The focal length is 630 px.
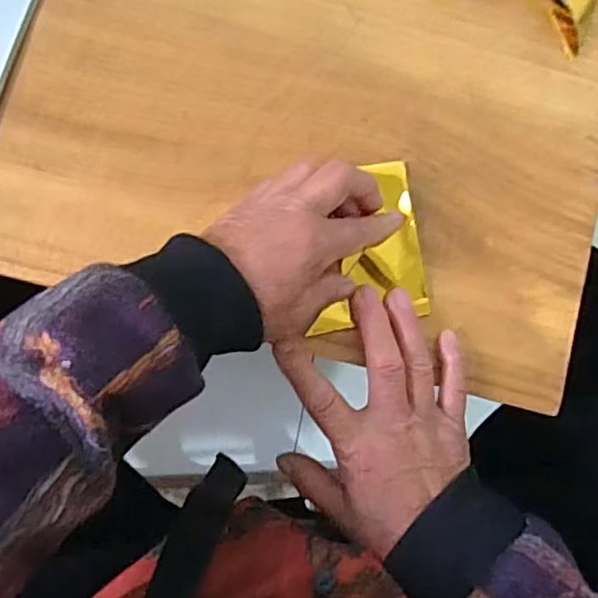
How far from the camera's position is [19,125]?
363 mm

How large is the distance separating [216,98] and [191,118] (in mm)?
20

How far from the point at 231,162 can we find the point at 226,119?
0.03 metres

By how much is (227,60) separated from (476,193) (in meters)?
0.17

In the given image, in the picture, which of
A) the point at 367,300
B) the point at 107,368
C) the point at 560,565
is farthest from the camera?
the point at 367,300

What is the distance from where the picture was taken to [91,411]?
0.26 metres

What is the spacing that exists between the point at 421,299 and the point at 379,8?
0.19 meters

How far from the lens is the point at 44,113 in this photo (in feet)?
1.20

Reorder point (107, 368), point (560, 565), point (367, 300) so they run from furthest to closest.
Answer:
point (367, 300)
point (560, 565)
point (107, 368)

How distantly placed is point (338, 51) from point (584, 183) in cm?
17.7

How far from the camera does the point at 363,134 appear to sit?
384 millimetres

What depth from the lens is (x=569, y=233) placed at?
0.39 metres

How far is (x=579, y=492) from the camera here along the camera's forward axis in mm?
451

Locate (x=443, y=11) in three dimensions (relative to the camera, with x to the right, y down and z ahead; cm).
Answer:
(9.3, -18.8, 39.5)

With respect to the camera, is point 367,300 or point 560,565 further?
point 367,300

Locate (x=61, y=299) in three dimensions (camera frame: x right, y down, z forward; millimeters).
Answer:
(-104, -1, 276)

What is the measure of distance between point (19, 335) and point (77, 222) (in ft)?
0.36

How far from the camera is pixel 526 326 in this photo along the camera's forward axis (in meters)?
0.38

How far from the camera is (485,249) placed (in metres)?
0.39

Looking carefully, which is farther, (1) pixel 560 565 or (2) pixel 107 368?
(1) pixel 560 565

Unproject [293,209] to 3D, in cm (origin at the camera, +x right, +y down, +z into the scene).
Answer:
(-0.4, -5.0, 33.4)

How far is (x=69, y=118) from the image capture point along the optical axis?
36.7cm
